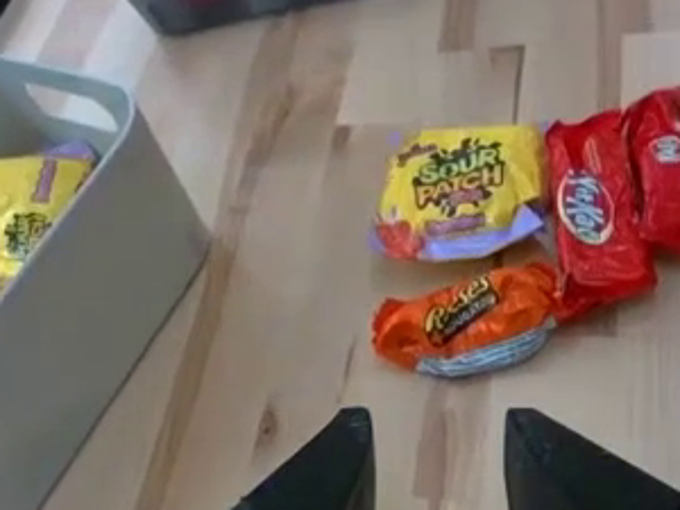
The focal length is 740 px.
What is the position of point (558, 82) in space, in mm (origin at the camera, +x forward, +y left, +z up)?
(332, -99, 77)

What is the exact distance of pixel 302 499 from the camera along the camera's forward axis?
0.07 metres

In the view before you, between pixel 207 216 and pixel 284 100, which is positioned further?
pixel 284 100

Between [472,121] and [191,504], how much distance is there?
0.20m

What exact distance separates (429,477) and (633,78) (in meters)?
0.20

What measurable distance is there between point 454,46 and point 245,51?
11.9 cm

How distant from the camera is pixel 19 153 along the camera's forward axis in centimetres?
37.3

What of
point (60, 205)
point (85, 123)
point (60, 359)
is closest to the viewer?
point (60, 359)

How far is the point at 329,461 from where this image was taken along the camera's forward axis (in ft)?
0.28

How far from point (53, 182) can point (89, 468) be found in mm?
129

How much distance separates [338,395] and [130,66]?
0.850ft

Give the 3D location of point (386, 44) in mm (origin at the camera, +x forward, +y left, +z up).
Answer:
(383, -24, 107)

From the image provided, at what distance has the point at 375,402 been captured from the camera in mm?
273

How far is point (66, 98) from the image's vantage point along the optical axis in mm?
373

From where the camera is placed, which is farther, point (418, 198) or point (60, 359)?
point (418, 198)

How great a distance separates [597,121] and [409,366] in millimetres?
126

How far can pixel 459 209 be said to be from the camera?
295 mm

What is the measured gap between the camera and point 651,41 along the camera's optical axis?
0.33 metres

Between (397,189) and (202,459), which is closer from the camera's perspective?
(202,459)

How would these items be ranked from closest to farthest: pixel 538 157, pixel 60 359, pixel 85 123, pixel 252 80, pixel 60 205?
pixel 60 359 < pixel 538 157 < pixel 60 205 < pixel 85 123 < pixel 252 80

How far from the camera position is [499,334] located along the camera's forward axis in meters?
0.26

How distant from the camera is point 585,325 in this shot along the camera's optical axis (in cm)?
26.3

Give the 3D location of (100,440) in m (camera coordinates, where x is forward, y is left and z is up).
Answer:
(0.302, 0.098, -0.077)
